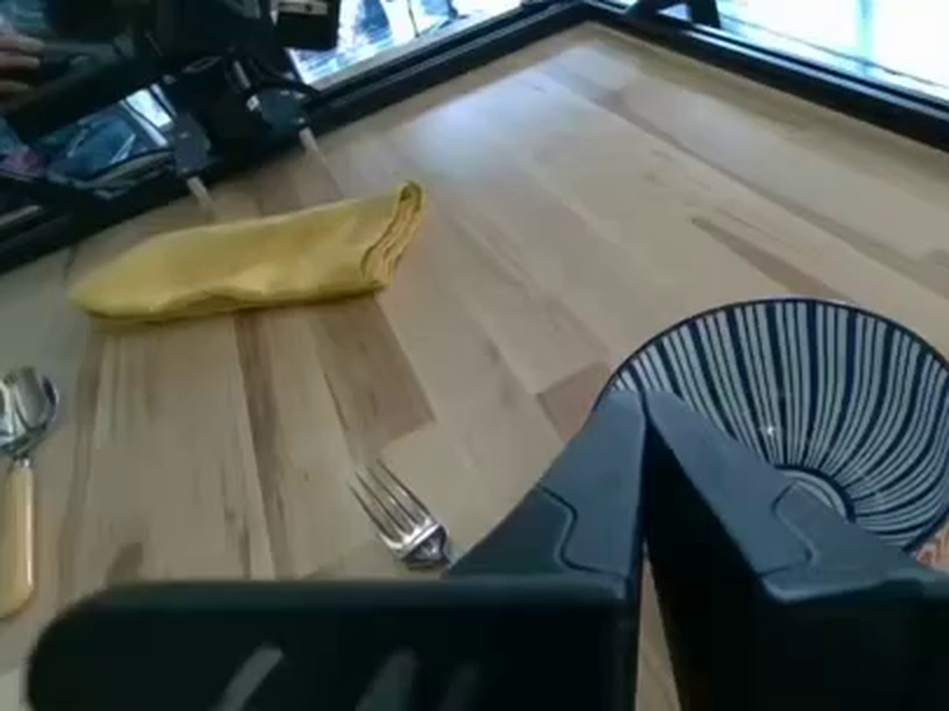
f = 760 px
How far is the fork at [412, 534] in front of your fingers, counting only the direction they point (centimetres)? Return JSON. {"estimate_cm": 16.5}
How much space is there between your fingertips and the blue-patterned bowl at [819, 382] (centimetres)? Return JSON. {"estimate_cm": 17.9}
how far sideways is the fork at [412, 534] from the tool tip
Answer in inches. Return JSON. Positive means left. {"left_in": 3.0}
